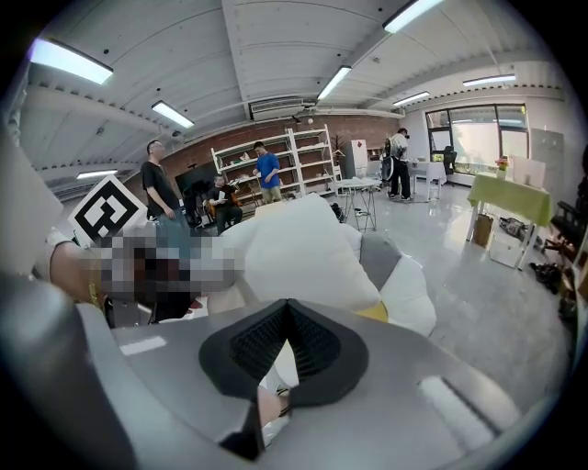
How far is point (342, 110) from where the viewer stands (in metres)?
3.241

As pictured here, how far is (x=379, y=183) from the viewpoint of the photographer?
122.8 cm

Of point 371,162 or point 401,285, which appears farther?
point 371,162

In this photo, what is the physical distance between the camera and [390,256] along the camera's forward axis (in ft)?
2.078

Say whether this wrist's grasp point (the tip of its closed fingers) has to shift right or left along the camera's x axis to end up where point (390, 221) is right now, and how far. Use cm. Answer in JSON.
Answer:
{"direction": "right", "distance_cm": 152.0}

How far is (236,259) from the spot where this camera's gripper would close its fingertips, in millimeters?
90

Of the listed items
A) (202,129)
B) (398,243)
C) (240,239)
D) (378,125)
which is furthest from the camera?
(378,125)

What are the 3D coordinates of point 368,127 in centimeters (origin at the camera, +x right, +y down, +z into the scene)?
(272.3, -370.0, 377.9)

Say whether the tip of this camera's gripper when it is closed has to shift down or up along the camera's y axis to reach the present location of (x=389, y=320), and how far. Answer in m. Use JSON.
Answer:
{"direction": "down", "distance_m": 0.355}

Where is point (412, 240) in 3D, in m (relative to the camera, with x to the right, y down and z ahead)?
(1.410, 0.097, 1.313)

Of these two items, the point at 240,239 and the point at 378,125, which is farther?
the point at 378,125

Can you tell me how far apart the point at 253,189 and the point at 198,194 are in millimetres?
1451

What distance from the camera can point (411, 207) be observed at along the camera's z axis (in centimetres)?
209.9

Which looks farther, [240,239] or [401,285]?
[401,285]

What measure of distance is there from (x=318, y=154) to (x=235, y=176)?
2.520 m

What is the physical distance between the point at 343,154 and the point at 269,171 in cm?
245.7

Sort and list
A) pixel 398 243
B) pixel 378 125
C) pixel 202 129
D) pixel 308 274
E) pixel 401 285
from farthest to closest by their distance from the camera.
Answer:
1. pixel 378 125
2. pixel 202 129
3. pixel 398 243
4. pixel 401 285
5. pixel 308 274

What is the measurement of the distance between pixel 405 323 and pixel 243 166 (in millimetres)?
4094

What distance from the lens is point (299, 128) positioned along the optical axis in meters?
3.484

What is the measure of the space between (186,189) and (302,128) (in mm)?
3476

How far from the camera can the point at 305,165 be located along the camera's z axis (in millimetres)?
3436

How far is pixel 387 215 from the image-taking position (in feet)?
6.692

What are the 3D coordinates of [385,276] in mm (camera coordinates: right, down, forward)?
(501, 235, 635)

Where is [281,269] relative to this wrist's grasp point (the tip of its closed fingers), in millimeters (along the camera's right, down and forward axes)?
(-3, -13, 39)

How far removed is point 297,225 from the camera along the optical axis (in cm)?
16.4

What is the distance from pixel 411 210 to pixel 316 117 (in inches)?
143.92

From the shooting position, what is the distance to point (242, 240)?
0.173 meters
